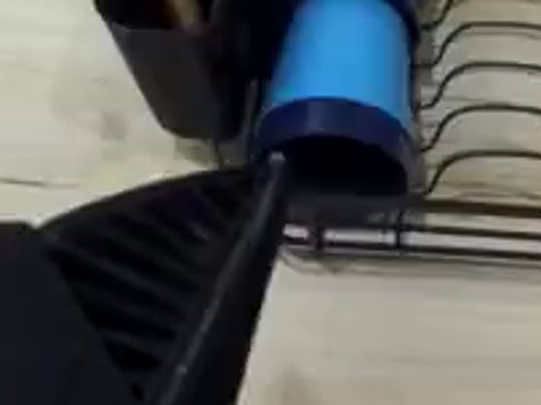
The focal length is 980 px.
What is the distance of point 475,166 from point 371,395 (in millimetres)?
137

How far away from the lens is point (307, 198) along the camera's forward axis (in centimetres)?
47.1

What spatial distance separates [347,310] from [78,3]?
0.246 meters

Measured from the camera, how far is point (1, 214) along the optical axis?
54.1cm

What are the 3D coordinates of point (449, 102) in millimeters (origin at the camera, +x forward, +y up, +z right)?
(551, 56, 101)

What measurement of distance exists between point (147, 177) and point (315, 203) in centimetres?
10.9

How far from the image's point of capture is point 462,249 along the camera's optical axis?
0.508 m

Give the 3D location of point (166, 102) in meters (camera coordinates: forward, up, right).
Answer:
(0.486, 0.048, -0.048)

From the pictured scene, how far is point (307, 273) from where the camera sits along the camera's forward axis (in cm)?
51.1

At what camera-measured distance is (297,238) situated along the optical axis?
0.519m

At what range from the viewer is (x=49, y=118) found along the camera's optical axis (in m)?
0.564

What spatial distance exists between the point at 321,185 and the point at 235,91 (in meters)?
0.063

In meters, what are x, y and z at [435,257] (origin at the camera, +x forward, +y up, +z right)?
(0.510, -0.029, 0.085)

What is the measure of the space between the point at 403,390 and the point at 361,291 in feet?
0.178

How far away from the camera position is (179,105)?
485 mm

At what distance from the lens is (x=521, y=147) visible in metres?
0.535

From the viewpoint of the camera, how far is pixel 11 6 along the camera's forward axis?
59.9 cm
